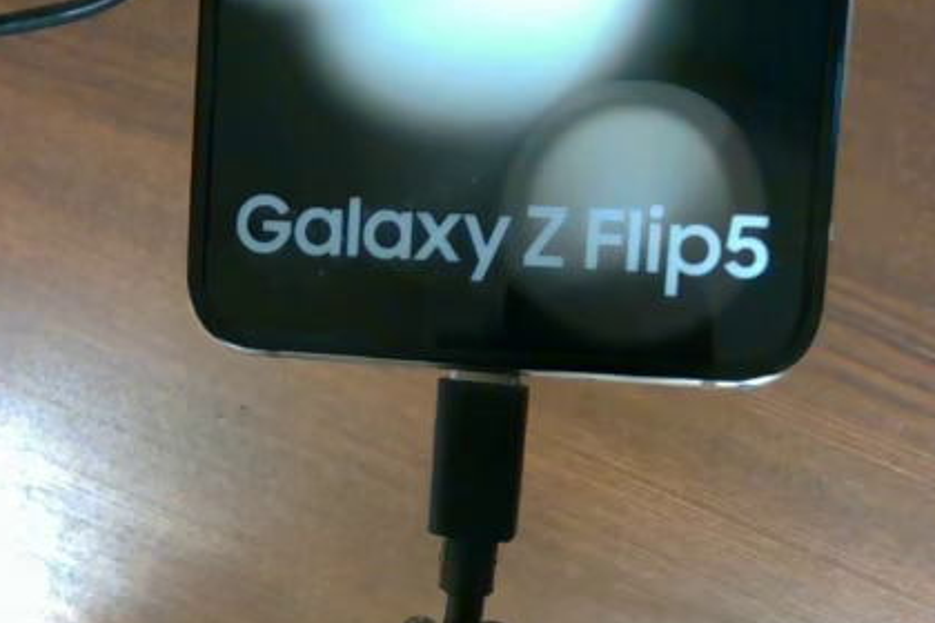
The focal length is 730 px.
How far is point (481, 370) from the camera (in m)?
0.083
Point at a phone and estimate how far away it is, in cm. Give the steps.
Position in the image: (513, 170)
Edges: (194, 158), (832, 190)
Apparent size = sqrt((832 - 194)^2 + (190 - 158)^2) = 639 px
True size ≈ 7.0 cm
Depth = focal length * true size / apparent size = 730 * 7.0 / 639 = 8.0 cm
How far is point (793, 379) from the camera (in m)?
0.291
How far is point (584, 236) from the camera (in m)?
0.078
